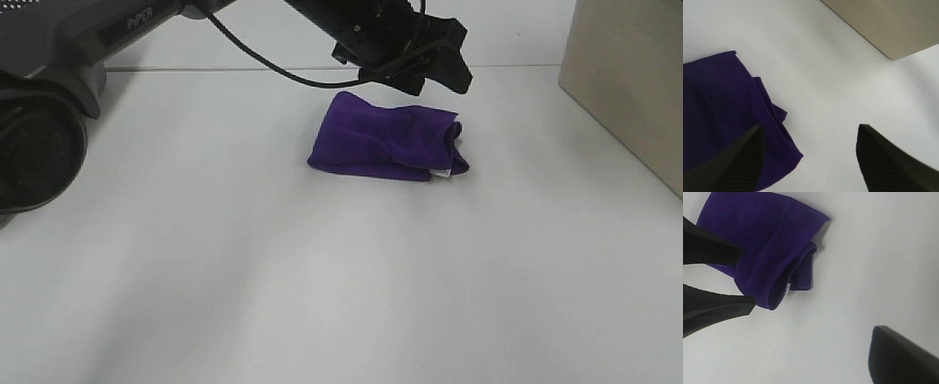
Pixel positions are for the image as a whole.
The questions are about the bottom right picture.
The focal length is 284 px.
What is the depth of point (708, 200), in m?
0.42
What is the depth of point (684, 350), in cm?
41.9
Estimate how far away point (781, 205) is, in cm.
39.2
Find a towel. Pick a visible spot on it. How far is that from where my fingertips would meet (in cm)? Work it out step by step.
Where the fingertips would meet: at (770, 348), depth ≈ 12.0 cm
Towel: at (765, 244), depth ≈ 38.7 cm
Ahead = object depth - fingertip depth = 38.7 - 12.0 = 26.7 cm
Right of the fingertips ≈ -0.7 cm
Down from the fingertips ≈ -7.2 cm
Distance = sqrt(ahead^2 + right^2 + down^2) = sqrt(26.7^2 + (-0.7)^2 + (-7.2)^2) = 27.7 cm
